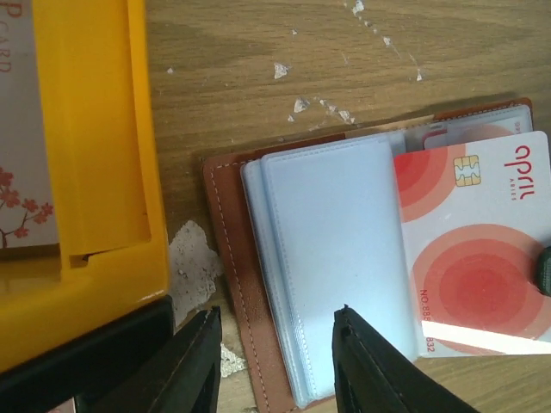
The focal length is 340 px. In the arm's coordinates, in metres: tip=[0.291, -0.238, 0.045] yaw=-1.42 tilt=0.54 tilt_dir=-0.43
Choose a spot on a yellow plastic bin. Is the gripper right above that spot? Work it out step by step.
Yellow plastic bin: at (108, 271)
Spot straight below the gripper: (248, 300)
Error right in the picture: about -0.041 m
Error up in the picture: about 0.021 m
Picture right, in the arm's axes = (cos(yaw), sin(yaw)) = (cos(-1.42), sin(-1.42)) = (0.150, -0.989)
Picture up, in the arm's axes = (-sin(yaw), cos(yaw)) = (0.989, 0.150)
Move = error right * picture right + error up * picture up = -0.041 * (0.150, -0.989) + 0.021 * (0.989, 0.150) = (0.015, 0.044) m
Goal = tip + move = (0.291, -0.238) + (0.015, 0.044) = (0.306, -0.194) m
Length of the move = sqrt(0.015^2 + 0.044^2) = 0.046 m
Lined up (within 0.02 m)? 0.046 >= 0.02, so no
